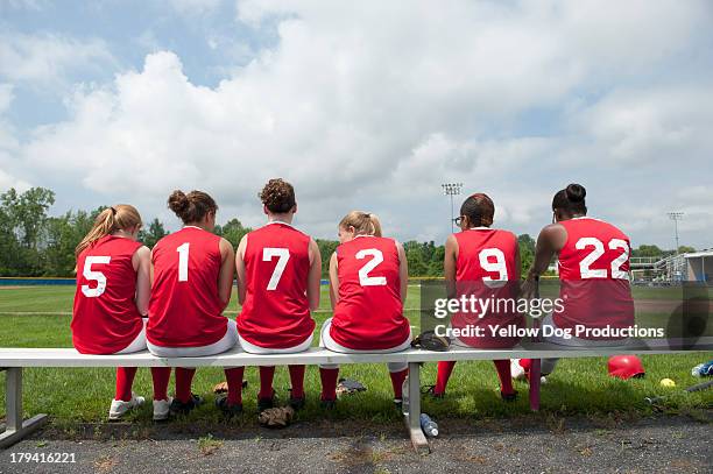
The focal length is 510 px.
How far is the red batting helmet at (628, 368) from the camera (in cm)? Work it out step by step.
Edge pixels: (607, 367), (644, 367)
Physical size ≈ 37.0 cm
Size in pixels = 644 - 607 = 37 px
Distance from the camera = focal length · physical size / size in pixels = 510 · 37.0 / 37 = 510.0 cm
